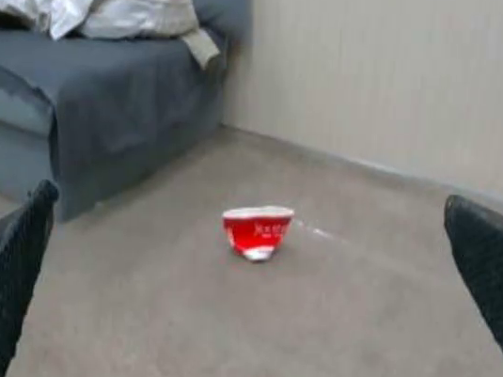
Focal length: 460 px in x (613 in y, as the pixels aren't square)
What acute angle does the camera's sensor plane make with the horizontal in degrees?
69°.
